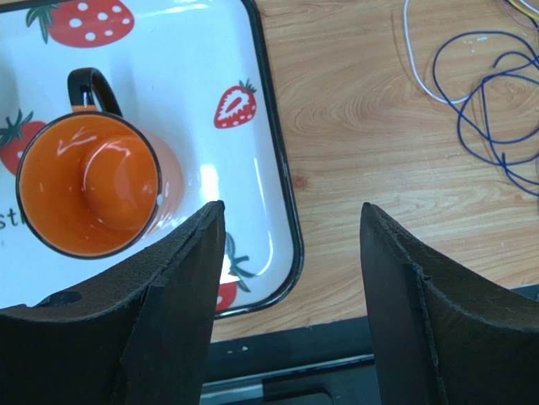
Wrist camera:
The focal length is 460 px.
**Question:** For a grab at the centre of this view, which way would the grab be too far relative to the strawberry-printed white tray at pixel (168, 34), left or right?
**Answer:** right

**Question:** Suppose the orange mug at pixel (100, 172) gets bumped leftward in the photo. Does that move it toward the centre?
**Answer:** no

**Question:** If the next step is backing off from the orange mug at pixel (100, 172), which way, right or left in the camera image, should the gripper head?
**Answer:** right

